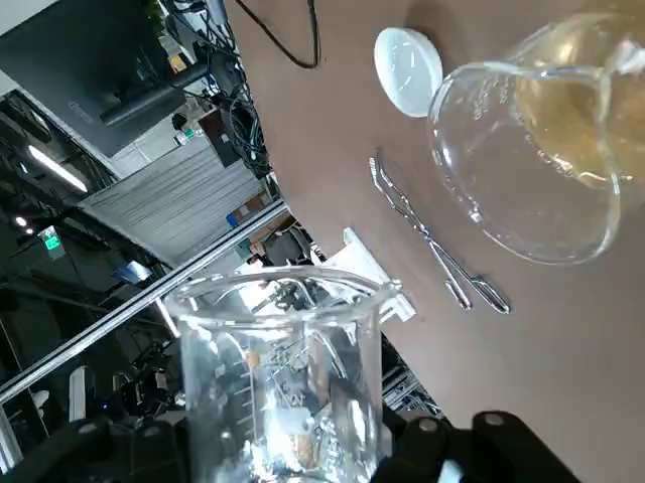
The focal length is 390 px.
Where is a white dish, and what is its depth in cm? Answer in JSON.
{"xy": [406, 57], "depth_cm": 27.7}
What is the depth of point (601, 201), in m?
0.139
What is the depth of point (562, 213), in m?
0.151
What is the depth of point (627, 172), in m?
0.149
